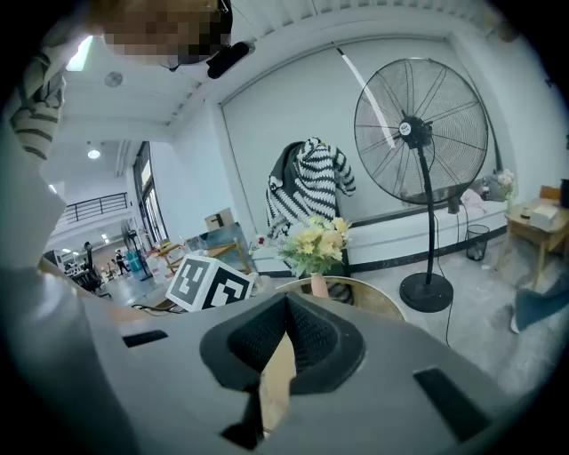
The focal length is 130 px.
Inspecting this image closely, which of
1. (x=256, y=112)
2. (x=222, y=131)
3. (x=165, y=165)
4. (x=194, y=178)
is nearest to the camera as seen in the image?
(x=256, y=112)

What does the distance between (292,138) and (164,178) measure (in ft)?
8.561

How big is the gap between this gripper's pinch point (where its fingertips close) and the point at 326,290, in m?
0.425

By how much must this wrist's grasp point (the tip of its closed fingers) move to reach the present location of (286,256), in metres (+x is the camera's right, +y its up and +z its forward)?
(0.011, -0.042, 0.332)

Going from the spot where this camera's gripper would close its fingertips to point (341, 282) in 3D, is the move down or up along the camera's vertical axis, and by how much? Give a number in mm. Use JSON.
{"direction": "down", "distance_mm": 185}

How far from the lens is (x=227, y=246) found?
850 mm

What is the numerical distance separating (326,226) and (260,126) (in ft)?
5.120

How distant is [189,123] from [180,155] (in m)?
0.524

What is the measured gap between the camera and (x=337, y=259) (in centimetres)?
36.8

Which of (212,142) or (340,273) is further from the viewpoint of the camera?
(212,142)

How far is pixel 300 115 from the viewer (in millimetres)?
1154

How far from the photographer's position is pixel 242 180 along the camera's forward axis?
1629mm

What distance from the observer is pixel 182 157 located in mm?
1687

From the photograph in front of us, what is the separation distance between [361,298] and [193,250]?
1387mm

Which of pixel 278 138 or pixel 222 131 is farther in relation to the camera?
pixel 222 131

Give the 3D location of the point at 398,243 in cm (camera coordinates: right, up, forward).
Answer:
(101.9, -13.8, 99.4)

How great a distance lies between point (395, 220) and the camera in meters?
1.145

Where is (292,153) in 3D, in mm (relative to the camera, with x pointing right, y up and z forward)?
(49, 482, 802)

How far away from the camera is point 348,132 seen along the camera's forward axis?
1.051m

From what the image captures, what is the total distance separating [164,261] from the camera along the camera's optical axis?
141.1 centimetres

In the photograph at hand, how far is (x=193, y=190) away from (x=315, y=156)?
6.147ft

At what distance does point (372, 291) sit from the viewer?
415 mm

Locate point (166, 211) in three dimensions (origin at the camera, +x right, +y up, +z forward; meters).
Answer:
(-2.473, 0.330, 2.253)

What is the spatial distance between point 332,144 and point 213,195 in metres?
1.512

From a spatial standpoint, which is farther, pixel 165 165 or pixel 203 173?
pixel 165 165

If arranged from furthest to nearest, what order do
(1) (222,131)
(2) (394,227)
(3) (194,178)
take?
1. (3) (194,178)
2. (1) (222,131)
3. (2) (394,227)

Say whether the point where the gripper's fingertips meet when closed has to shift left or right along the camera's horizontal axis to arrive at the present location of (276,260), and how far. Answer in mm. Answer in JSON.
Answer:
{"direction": "left", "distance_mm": 102}
